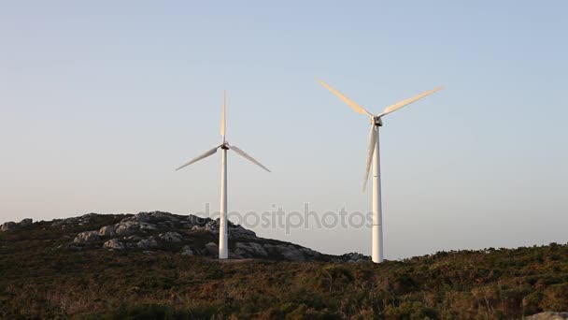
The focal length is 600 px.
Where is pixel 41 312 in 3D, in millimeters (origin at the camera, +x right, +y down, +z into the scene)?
(-9859, 6211, 24312)

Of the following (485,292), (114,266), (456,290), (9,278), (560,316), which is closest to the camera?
(560,316)

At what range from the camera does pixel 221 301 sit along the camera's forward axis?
22.3 metres

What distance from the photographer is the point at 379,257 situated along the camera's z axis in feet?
173

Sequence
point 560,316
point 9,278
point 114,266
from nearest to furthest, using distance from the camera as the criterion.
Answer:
point 560,316 → point 9,278 → point 114,266

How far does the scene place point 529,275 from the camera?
30.2m

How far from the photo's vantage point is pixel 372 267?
143ft

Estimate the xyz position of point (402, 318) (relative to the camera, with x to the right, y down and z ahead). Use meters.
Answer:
(3.52, 4.72, 17.81)

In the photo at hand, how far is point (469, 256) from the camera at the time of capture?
1773 inches

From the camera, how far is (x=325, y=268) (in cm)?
3984

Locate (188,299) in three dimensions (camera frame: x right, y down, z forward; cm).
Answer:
(-387, 564, 2414)

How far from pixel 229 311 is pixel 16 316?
32.3ft

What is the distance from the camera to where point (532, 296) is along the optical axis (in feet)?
66.9

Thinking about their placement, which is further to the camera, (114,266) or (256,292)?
(114,266)

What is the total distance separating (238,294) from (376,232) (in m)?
26.6

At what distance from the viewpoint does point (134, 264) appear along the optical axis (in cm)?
6606

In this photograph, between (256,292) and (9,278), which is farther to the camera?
(9,278)

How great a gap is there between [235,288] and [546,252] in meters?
23.0

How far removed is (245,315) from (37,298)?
834 inches

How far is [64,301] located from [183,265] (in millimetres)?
36738

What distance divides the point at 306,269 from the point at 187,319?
2827cm

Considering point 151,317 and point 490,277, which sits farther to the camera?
point 490,277

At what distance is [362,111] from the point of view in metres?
58.2
